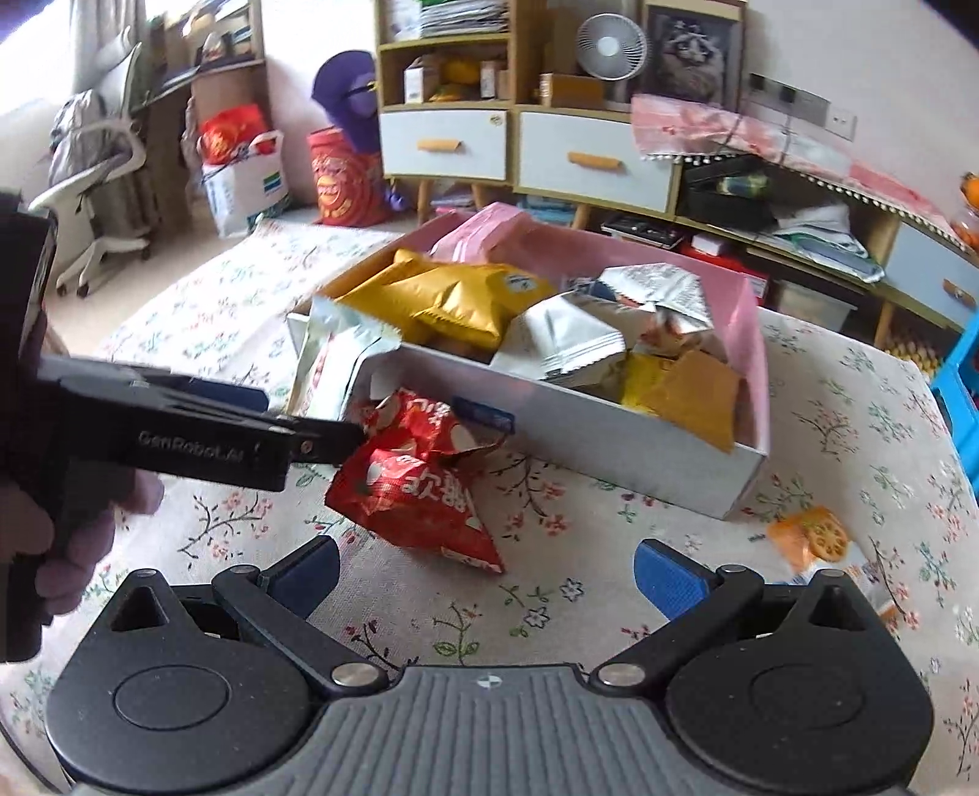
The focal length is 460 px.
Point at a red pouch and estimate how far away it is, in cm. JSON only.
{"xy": [416, 490], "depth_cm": 15.9}
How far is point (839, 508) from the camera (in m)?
0.19
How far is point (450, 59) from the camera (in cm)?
93.4
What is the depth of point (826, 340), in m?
0.31
